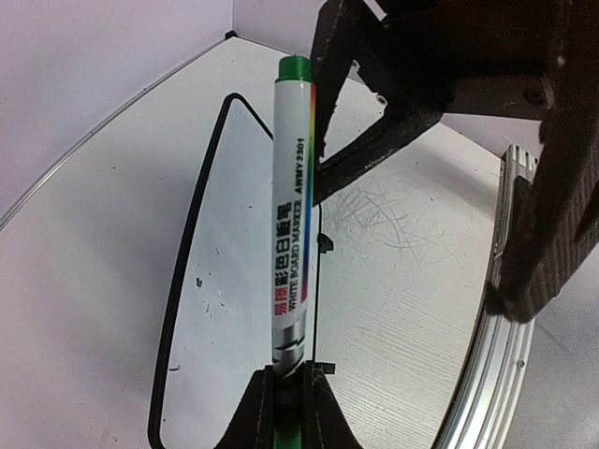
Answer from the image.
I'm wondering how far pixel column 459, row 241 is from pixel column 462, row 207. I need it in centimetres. 7 cm
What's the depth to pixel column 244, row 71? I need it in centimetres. 63 cm
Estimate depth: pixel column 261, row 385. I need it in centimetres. 7 cm
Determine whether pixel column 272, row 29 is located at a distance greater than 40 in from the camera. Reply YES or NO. NO
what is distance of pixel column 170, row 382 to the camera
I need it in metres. 0.15 m
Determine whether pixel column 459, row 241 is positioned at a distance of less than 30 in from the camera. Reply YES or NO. YES
